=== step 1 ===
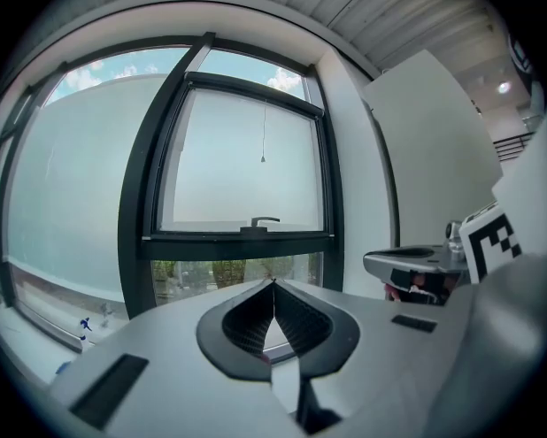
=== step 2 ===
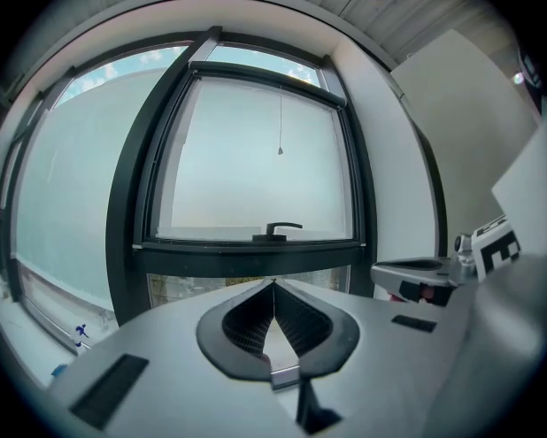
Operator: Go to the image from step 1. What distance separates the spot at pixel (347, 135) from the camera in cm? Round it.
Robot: 63 cm
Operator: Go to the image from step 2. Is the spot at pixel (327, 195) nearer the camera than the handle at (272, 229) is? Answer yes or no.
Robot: no
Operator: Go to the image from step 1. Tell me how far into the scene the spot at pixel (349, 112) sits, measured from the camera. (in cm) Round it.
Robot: 60 cm
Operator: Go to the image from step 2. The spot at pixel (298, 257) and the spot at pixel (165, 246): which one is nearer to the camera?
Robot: the spot at pixel (165, 246)
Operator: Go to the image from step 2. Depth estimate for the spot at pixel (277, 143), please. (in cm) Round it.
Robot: 53 cm
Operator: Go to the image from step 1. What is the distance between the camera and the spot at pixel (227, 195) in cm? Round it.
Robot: 56 cm
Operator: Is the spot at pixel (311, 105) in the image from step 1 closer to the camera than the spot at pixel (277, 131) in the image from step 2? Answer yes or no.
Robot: no
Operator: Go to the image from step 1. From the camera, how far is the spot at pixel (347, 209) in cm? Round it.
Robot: 66 cm
